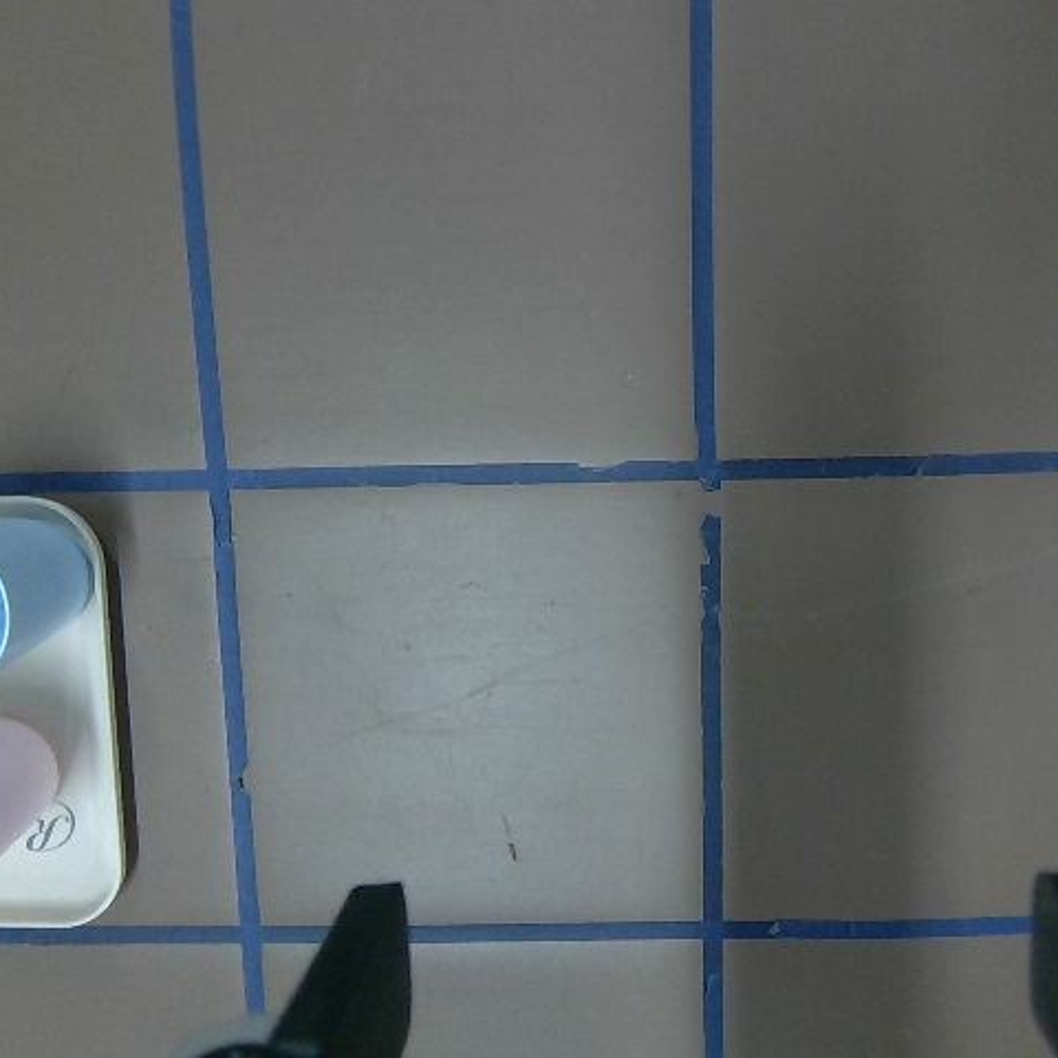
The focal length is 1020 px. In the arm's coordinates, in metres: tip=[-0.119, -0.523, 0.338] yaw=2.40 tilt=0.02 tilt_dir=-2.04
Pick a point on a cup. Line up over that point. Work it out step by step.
Cup: at (3, 578)
Where the gripper would land: (668, 581)
Error right in the image ≈ -0.278 m
Error up in the image ≈ 0.019 m
Image right, in the arm's axes = (cos(yaw), sin(yaw)) = (cos(2.40), sin(2.40)) = (-0.737, 0.675)
Image up, in the arm's axes = (-sin(yaw), cos(yaw)) = (-0.675, -0.737)
Move = error right × image right + error up × image up = -0.278 × (-0.737, 0.675) + 0.019 × (-0.675, -0.737) = (0.192, -0.202) m
Target = tip + move = (-0.119, -0.523) + (0.192, -0.202) = (0.073, -0.725) m
Distance to move = √(0.192² + (-0.202)²) = 0.279 m
Already lined up (within 0.02 m)? 0.279 ≥ 0.02, so no
